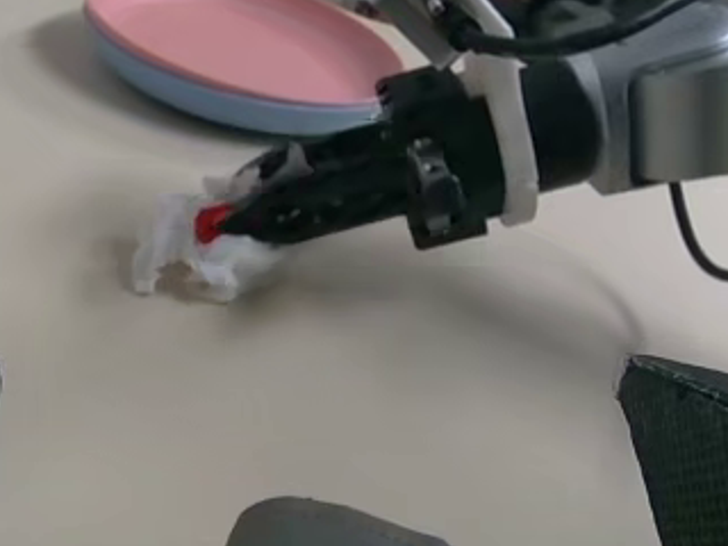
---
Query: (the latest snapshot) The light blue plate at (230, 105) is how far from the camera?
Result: Around 45.4 centimetres
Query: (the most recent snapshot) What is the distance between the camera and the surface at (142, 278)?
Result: Around 32.4 centimetres
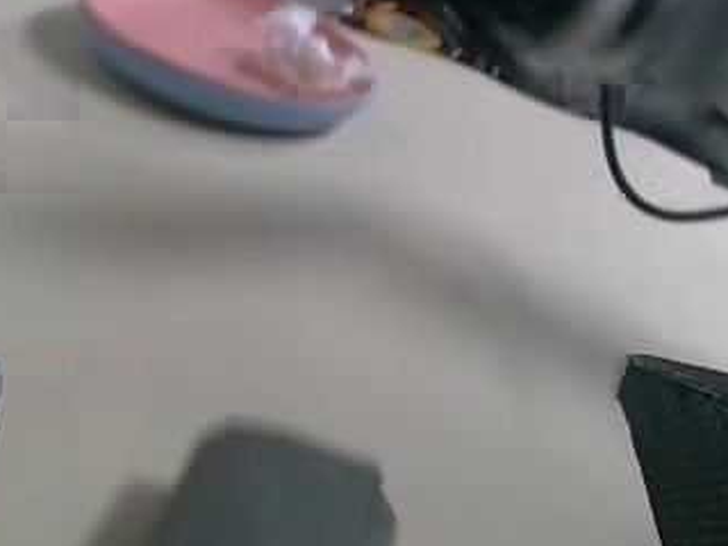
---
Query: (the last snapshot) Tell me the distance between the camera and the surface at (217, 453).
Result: Around 23.6 centimetres
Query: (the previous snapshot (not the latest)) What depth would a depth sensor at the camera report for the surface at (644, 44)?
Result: Around 33.6 centimetres
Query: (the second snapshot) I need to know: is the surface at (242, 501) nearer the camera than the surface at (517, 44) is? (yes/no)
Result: Yes
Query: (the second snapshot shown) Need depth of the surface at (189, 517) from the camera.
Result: Around 21.4 centimetres
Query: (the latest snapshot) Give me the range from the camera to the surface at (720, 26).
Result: Around 35.0 centimetres
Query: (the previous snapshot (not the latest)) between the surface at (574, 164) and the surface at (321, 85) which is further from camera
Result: The surface at (321, 85)
